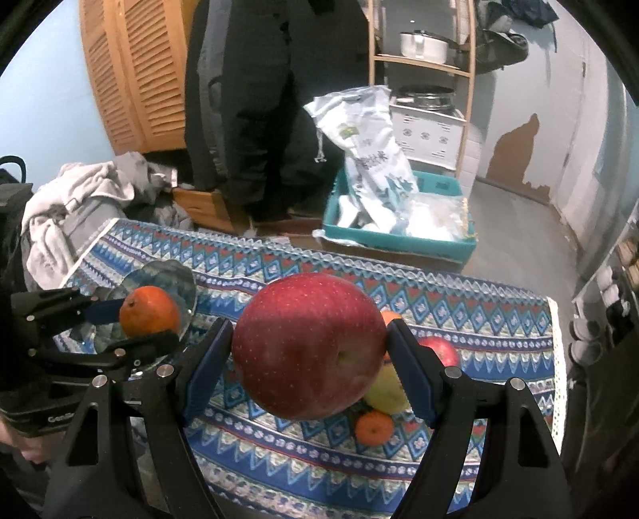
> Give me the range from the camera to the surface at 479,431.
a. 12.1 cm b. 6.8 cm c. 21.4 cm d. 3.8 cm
c.
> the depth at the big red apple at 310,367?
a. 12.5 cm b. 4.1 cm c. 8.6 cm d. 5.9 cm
c.
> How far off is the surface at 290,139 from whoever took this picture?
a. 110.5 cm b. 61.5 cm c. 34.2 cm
b.
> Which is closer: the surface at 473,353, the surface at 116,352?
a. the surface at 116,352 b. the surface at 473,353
a.
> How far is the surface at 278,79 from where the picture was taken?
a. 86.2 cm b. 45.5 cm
b.
